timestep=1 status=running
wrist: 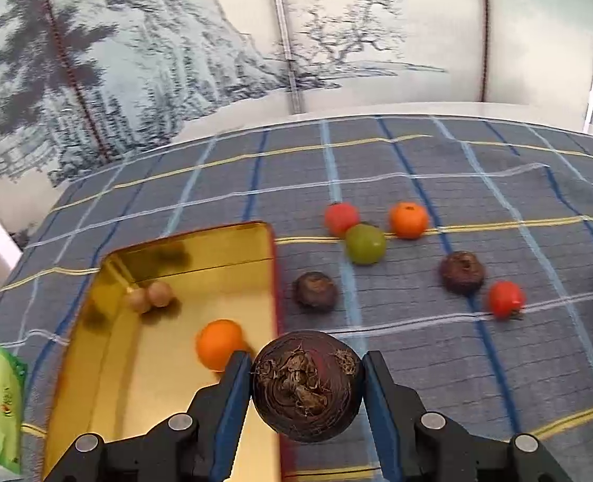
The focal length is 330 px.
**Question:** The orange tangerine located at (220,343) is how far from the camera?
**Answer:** about 21.4 centimeters

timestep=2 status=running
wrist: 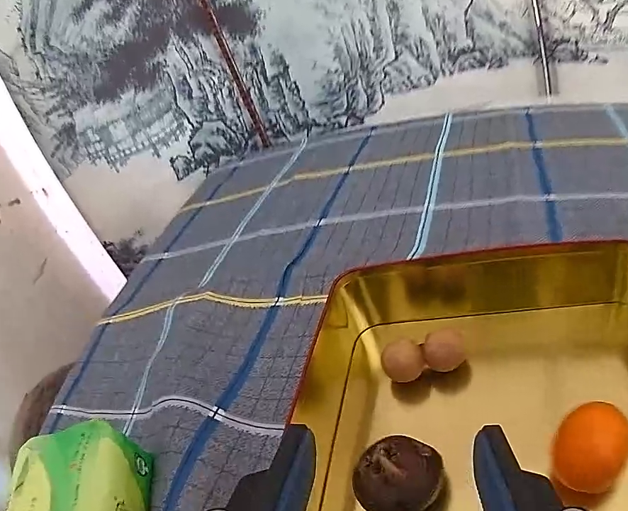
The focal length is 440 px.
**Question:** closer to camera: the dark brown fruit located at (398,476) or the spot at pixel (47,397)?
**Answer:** the dark brown fruit located at (398,476)

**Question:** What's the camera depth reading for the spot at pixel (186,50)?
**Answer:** about 67.3 centimeters

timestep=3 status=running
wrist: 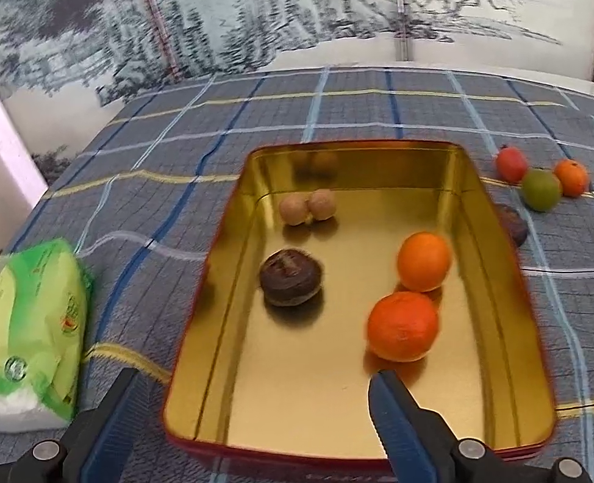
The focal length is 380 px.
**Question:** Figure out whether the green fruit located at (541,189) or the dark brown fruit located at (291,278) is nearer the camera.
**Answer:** the dark brown fruit

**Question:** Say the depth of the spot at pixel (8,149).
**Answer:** about 80.2 centimeters

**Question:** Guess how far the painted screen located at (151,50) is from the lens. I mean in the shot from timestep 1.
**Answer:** about 58.2 centimeters

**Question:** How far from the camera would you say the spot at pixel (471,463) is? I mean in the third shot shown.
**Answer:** about 6.5 centimeters

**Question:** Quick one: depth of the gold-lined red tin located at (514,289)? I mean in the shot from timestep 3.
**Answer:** about 18.3 centimeters

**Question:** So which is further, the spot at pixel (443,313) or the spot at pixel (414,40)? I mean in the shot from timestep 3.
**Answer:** the spot at pixel (414,40)

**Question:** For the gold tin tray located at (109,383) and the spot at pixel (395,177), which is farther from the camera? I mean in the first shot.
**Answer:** the spot at pixel (395,177)

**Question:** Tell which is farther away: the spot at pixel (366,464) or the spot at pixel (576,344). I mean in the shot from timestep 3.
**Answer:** the spot at pixel (576,344)

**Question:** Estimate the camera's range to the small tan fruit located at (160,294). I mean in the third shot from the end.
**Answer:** about 27.8 centimeters

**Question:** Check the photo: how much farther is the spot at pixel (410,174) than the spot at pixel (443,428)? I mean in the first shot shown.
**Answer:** about 33.1 centimeters

